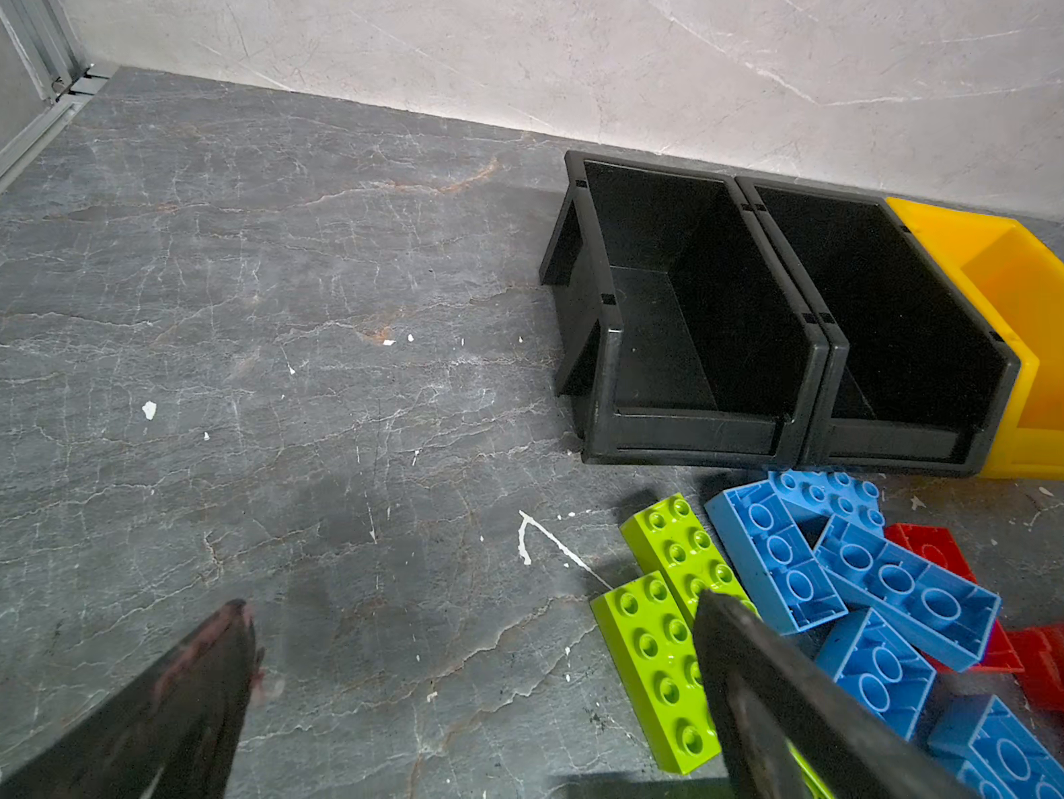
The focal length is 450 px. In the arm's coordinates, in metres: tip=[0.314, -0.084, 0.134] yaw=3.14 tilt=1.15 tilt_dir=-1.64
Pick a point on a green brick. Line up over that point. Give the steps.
Green brick: pixel (639, 620)
Going straight down, the gripper lands at: (433, 703)
Error right in the picture ~ 0.089 m
Error up in the picture ~ 0.027 m
Picture right, in the arm's axes = (cos(yaw), sin(yaw)) = (cos(3.14), sin(3.14)) = (-1.000, 0.002)
Picture up, in the arm's axes = (-sin(yaw), cos(yaw)) = (-0.002, -1.000)
Move = error right * picture right + error up * picture up = 0.089 * (-1.000, 0.002) + 0.027 * (-0.002, -1.000) = (-0.089, -0.027) m
New position = tip + move = (0.314, -0.084) + (-0.089, -0.027) = (0.225, -0.111) m
Length of the move = sqrt((-0.089)**2 + (-0.027)**2) = 0.093 m
Already lined up (within 0.02 m)? 0.093 >= 0.02, so no
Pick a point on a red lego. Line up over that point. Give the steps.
Red lego: pixel (931, 542)
Going straight down, the gripper lands at: (433, 703)
Error right in the picture ~ 0.271 m
Error up in the picture ~ 0.068 m
Picture right, in the arm's axes = (cos(yaw), sin(yaw)) = (cos(3.14), sin(3.14)) = (-1.000, 0.002)
Picture up, in the arm's axes = (-sin(yaw), cos(yaw)) = (-0.002, -1.000)
Move = error right * picture right + error up * picture up = 0.271 * (-1.000, 0.002) + 0.068 * (-0.002, -1.000) = (-0.271, -0.067) m
New position = tip + move = (0.314, -0.084) + (-0.271, -0.067) = (0.043, -0.151) m
Length of the move = sqrt((-0.271)**2 + (-0.067)**2) = 0.279 m
Already lined up (within 0.02 m)? 0.279 >= 0.02, so no
